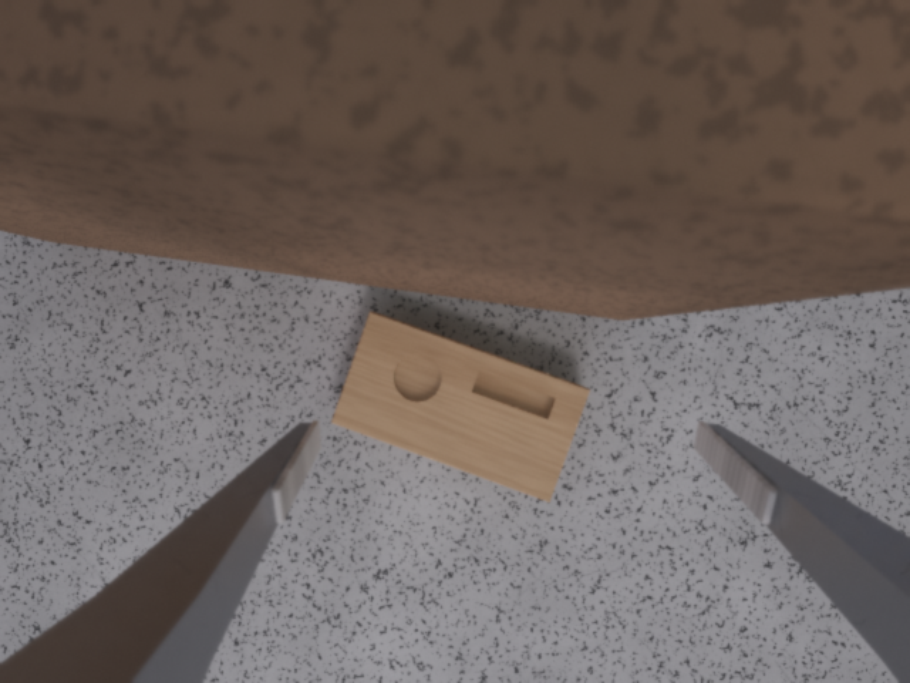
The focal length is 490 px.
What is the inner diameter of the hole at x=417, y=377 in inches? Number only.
0.7
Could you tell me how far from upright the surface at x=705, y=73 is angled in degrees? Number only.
90
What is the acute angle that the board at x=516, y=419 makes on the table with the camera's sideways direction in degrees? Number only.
20
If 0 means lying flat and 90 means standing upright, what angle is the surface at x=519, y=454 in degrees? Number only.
0
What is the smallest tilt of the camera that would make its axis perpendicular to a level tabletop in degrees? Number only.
2
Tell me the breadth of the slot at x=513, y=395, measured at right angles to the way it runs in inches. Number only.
0.3
